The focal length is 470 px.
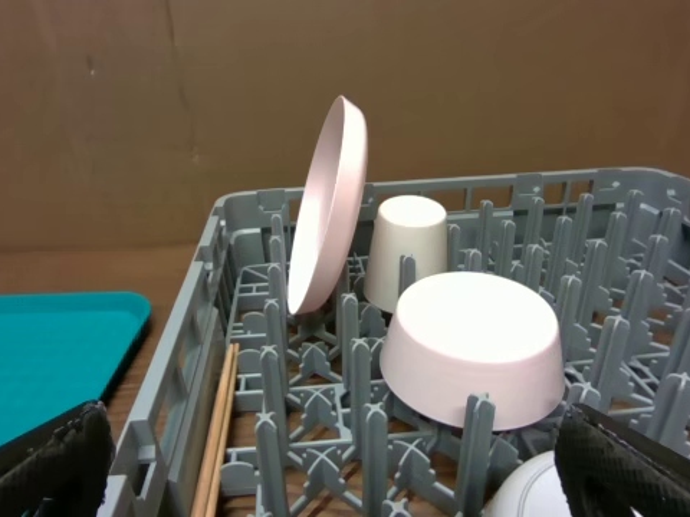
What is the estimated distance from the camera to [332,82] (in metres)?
0.558

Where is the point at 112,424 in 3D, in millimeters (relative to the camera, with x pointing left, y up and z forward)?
(174, -124, 343)

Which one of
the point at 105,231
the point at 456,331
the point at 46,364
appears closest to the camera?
the point at 456,331

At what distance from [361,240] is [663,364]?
29.7cm

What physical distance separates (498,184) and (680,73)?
0.290m

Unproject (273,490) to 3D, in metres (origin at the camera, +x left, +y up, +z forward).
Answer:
(0.036, -0.118, 0.235)

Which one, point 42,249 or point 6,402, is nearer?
point 6,402

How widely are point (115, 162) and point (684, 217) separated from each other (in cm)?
64.6

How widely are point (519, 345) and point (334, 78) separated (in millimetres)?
408

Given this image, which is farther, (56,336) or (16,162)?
(16,162)

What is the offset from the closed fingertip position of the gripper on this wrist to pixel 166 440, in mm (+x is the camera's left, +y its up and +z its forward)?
(92, -62, 148)

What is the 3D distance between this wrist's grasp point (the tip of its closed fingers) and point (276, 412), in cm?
21.1

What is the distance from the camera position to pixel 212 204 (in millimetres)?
617

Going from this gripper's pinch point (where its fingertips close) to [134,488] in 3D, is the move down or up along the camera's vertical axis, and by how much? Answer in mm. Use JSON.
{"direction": "down", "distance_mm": 68}

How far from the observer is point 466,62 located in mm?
558

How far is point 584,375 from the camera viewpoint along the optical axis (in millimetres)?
359

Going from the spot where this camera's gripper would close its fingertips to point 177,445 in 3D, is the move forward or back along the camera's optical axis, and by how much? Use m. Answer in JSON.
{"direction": "forward", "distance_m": 0.151}

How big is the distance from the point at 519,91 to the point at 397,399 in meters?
0.440

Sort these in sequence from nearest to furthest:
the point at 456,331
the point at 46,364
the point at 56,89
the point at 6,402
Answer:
the point at 456,331
the point at 6,402
the point at 46,364
the point at 56,89

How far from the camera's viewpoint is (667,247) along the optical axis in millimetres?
451

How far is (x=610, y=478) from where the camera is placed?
3.11 inches

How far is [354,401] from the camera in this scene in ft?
0.947

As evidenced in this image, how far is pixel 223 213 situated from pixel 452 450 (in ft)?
1.007

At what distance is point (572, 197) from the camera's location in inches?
21.36

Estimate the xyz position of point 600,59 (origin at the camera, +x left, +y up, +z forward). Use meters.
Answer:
(-0.307, 0.240, 0.564)

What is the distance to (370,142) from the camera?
1.945 ft

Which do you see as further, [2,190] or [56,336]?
[2,190]
